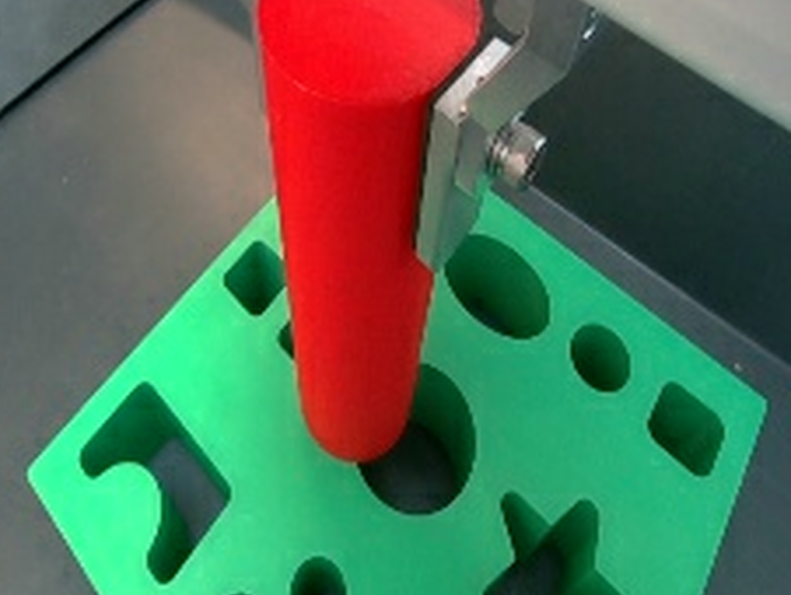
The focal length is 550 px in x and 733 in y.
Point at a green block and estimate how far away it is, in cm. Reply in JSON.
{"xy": [596, 456], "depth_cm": 22.9}
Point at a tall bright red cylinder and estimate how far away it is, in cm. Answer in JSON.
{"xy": [358, 26], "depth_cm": 11.8}
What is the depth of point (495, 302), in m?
0.308
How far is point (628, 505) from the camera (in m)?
0.220
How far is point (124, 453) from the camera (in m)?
0.262
